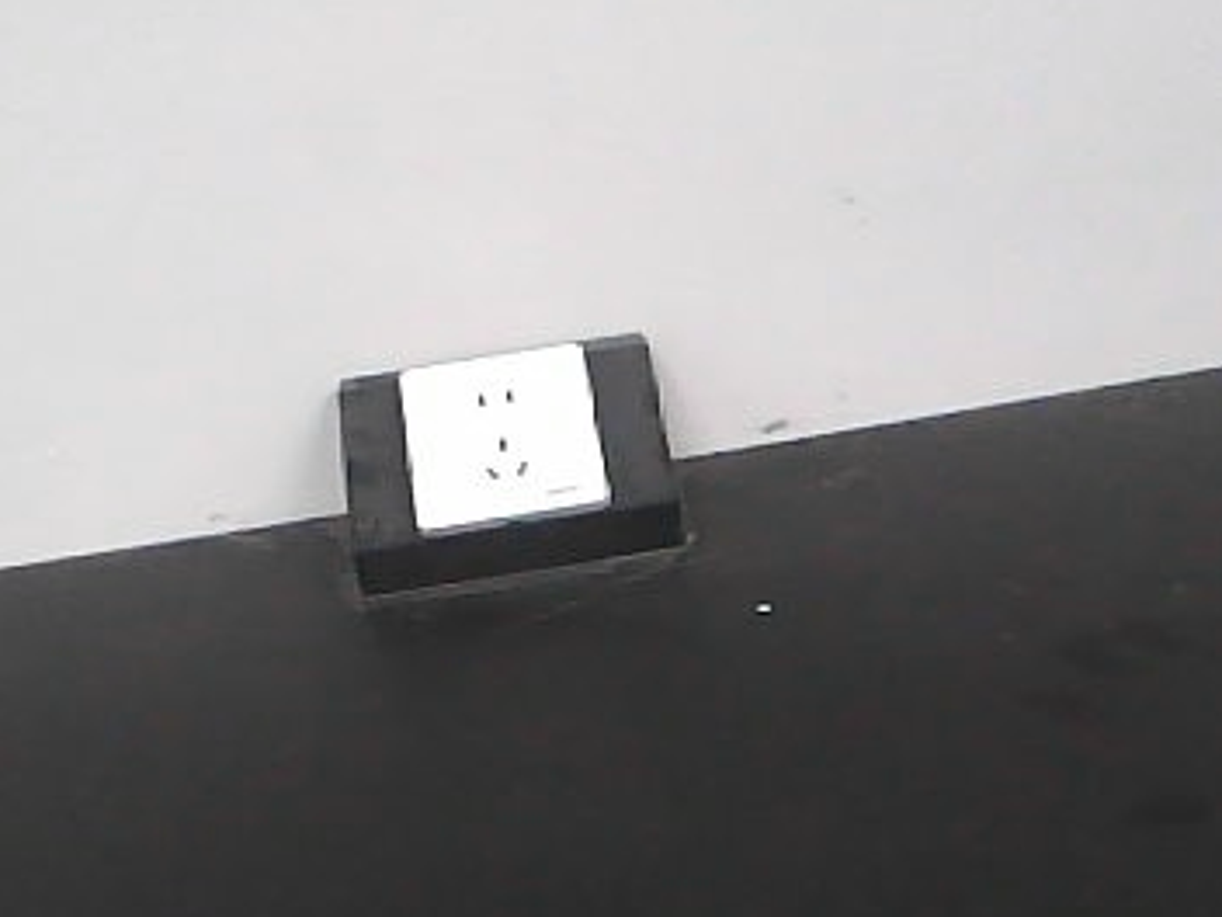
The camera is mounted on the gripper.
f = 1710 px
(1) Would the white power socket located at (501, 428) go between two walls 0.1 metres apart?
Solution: yes
